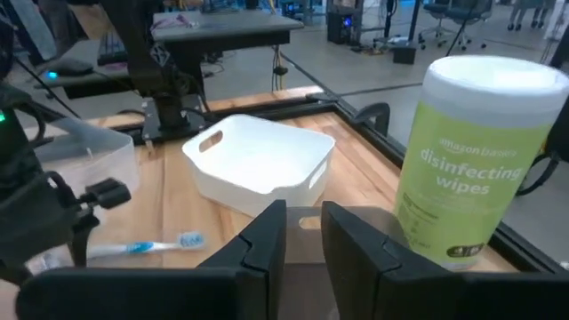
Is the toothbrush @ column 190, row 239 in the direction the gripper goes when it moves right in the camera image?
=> No
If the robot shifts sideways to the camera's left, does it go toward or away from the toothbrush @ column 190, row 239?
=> Toward
